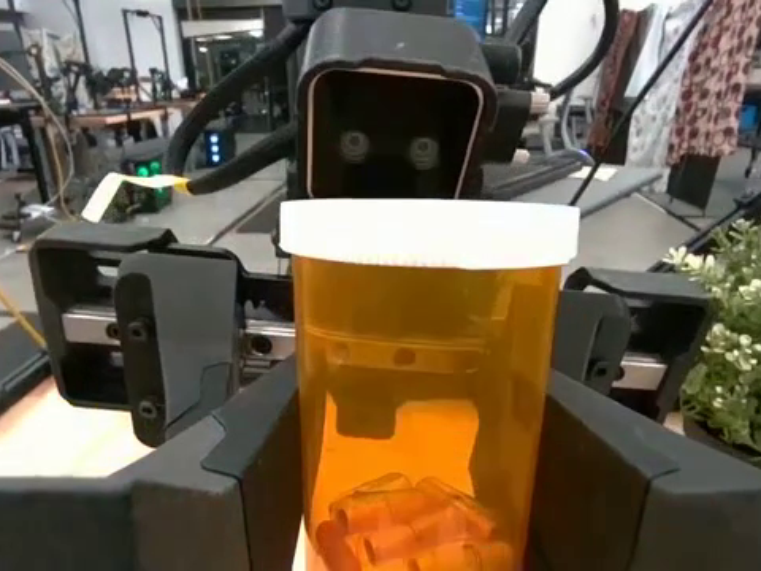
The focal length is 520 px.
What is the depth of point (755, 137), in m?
3.79
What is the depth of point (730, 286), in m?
0.30
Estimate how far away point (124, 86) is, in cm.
465.7
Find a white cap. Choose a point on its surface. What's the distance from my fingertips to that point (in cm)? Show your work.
Where the fingertips would meet: at (403, 380), depth ~ 11.0 cm
White cap: at (470, 235), depth ~ 6.7 cm
Ahead = object depth - fingertip depth = 6.7 - 11.0 = -4.3 cm
Right of the fingertips ~ 0.5 cm
Down from the fingertips ~ -2.6 cm
Straight-line distance = sqrt(ahead**2 + right**2 + down**2) = sqrt((-4.3)**2 + 0.5**2 + (-2.6)**2) = 5.0 cm
